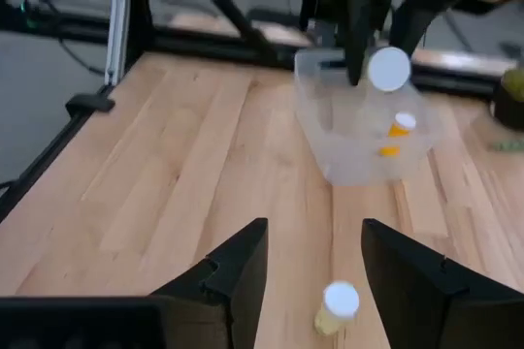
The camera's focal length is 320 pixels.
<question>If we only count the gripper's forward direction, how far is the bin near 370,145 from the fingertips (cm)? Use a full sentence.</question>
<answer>Along the tool axis, the bin near 370,145 sits beyond the tool tip by 23.2 centimeters.</answer>
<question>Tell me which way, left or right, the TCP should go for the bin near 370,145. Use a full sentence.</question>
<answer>To grasp the bin near 370,145, the jaws have to slide right.</answer>
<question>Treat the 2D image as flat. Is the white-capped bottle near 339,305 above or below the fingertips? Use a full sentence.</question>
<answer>In the 2D image, the white-capped bottle near 339,305 is below the fingertips.</answer>
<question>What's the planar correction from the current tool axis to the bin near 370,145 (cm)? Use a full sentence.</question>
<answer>The alignment correction needed for the bin near 370,145 in the tool frame is 7.6 centimeters to the right and 3.2 centimeters down.</answer>
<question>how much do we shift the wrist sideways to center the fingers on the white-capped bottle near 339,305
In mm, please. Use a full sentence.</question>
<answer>The lateral offset of the white-capped bottle near 339,305 from the gripper fingertips is 26 millimeters to the right.</answer>
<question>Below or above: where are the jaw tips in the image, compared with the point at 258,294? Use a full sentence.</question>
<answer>The jaw tips appear above the point at 258,294 in the image.</answer>
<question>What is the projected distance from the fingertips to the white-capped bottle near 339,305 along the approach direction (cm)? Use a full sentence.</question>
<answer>The approach-axis offset between the TCP and the white-capped bottle near 339,305 is 8.6 centimeters.</answer>
